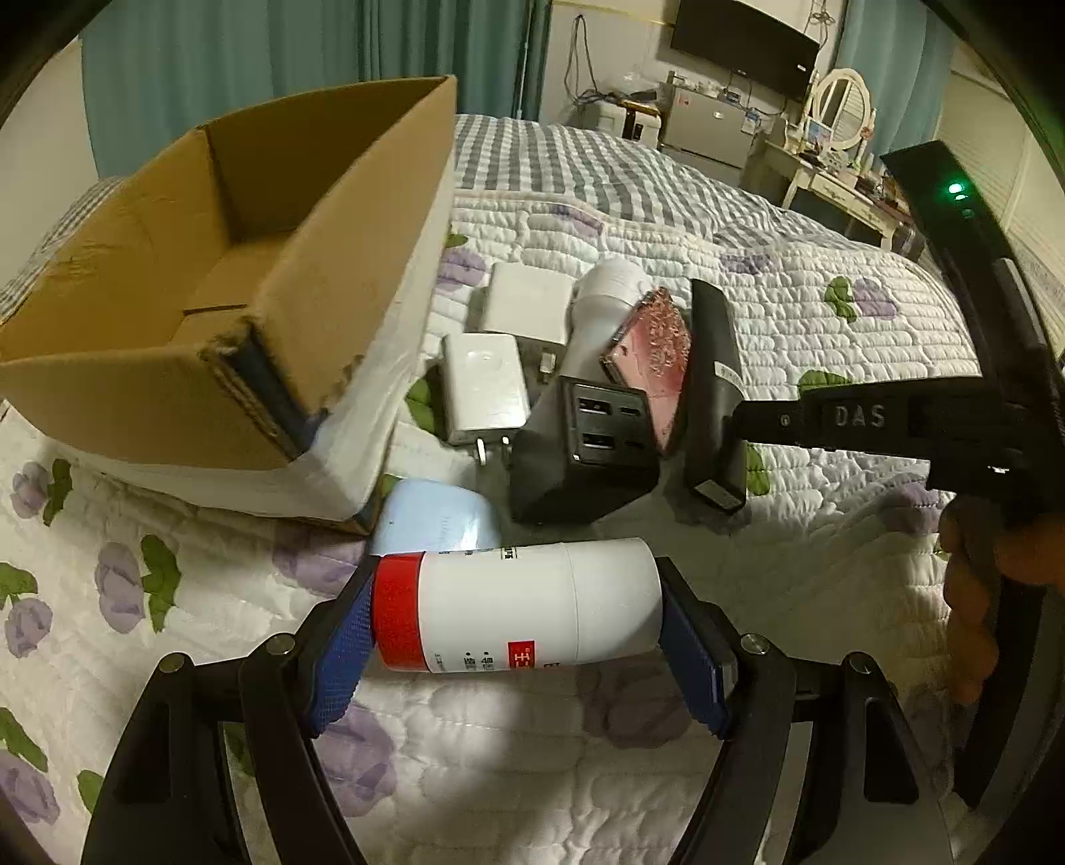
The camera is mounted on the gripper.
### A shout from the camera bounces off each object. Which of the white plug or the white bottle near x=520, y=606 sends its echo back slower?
The white plug

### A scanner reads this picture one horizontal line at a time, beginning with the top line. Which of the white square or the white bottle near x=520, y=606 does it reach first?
The white square

